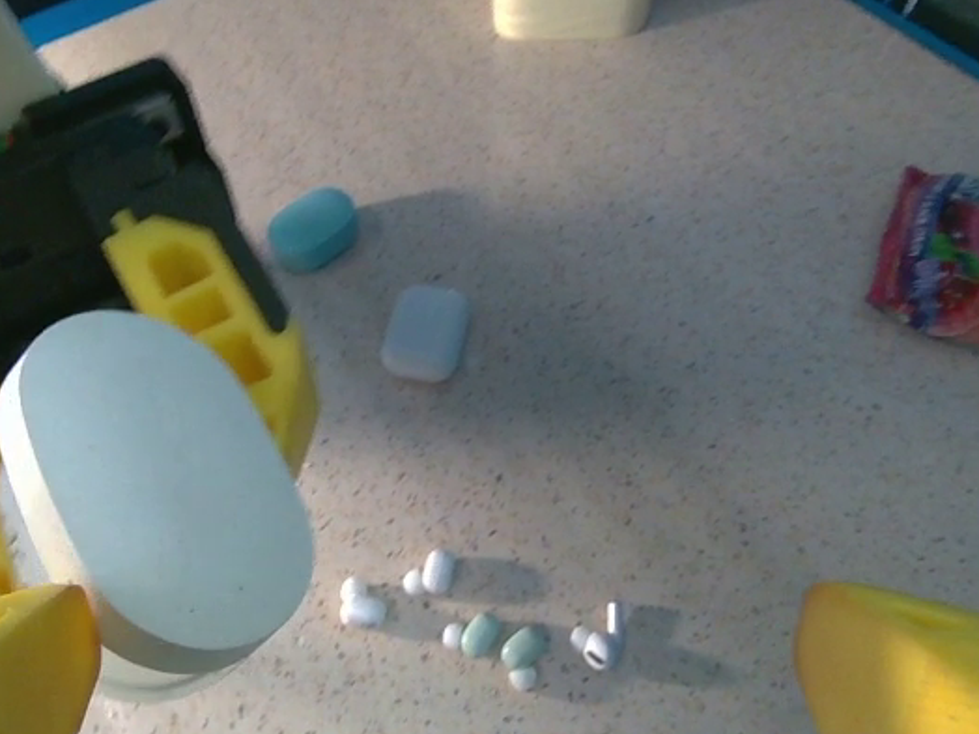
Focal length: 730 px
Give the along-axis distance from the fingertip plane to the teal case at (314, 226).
14.5 inches

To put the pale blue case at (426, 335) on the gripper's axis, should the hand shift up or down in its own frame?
down

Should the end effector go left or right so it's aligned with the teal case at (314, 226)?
left

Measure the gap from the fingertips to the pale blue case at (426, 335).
12.7 inches

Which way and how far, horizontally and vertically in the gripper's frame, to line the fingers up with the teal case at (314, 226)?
left by 3.0 inches / down by 2.3 inches

